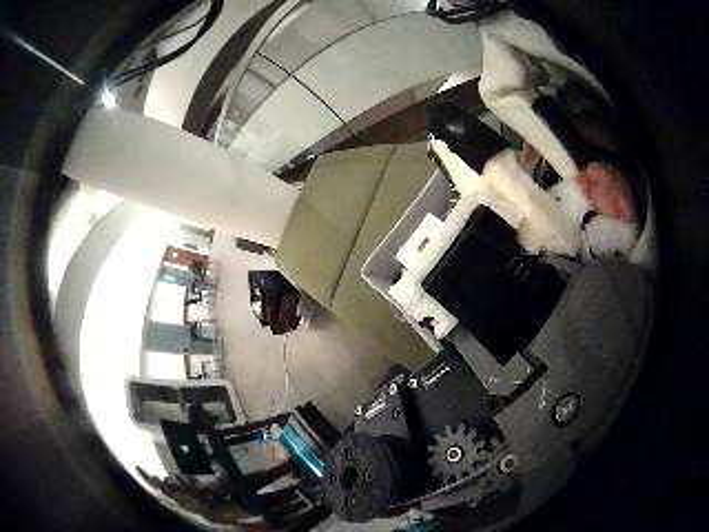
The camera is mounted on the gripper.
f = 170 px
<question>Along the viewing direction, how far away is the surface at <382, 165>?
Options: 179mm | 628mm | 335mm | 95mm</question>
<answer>628mm</answer>
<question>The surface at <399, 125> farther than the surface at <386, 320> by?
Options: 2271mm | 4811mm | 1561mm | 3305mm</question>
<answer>2271mm</answer>
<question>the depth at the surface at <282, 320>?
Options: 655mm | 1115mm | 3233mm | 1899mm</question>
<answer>1115mm</answer>
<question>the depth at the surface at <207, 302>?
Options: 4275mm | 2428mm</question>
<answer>4275mm</answer>
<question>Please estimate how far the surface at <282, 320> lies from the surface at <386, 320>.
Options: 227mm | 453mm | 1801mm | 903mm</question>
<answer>903mm</answer>
